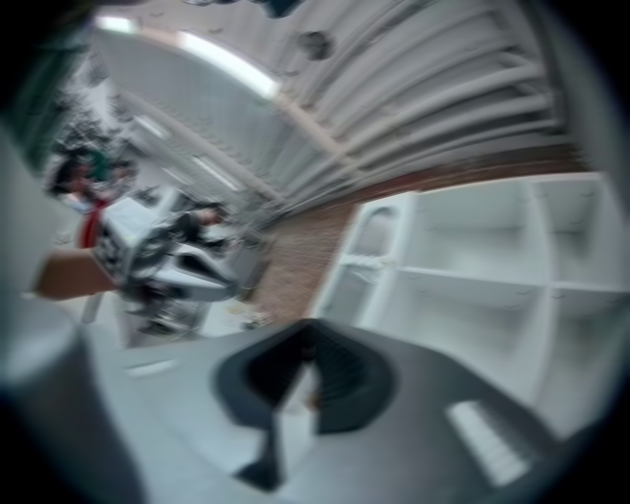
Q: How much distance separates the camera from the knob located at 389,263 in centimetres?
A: 45.4 centimetres
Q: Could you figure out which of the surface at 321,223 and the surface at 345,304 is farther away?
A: the surface at 321,223
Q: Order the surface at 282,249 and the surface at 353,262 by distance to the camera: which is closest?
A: the surface at 353,262
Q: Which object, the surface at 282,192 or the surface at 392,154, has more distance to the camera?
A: the surface at 282,192
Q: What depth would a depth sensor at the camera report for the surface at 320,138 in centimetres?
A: 129.4 centimetres
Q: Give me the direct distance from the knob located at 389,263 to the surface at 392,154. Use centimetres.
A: 108.6 centimetres
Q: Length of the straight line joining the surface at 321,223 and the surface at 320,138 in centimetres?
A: 96.2 centimetres
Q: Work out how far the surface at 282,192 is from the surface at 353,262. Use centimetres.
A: 311.5 centimetres
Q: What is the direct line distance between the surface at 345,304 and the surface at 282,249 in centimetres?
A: 197.2 centimetres
